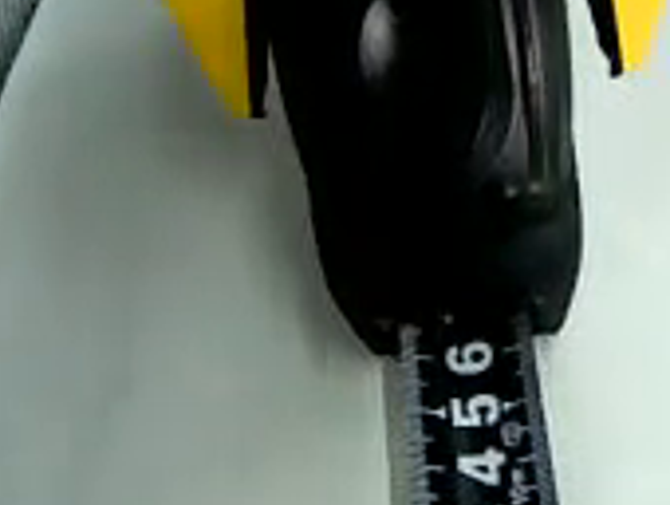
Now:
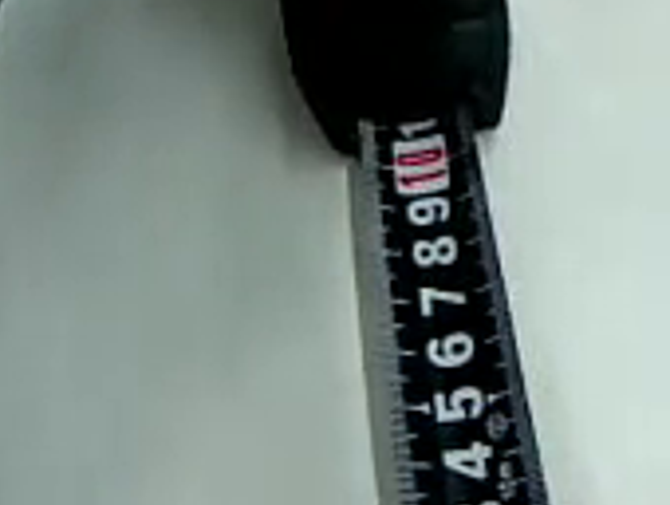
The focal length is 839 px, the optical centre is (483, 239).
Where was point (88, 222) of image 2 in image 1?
[92, 349]
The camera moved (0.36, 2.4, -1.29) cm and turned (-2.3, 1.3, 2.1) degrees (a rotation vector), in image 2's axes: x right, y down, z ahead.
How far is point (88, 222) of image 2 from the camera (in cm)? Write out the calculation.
Same point in image 1: (92, 349)
Lens distortion: too large to triangulate
Depth by eye ≈ 17.7 cm
